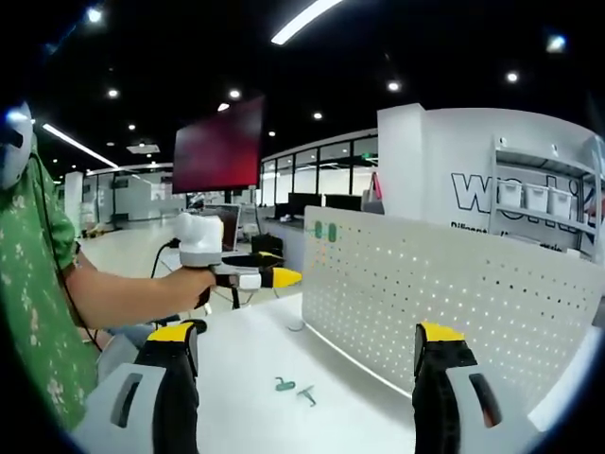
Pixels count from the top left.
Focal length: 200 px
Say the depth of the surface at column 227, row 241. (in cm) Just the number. 83.3
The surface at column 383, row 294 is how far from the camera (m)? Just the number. 0.357
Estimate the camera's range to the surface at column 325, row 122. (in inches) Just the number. 150.0
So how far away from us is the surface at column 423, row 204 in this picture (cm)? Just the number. 224.5
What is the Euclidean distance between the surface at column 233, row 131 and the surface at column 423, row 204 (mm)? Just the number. 2395
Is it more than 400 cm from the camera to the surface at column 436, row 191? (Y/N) N
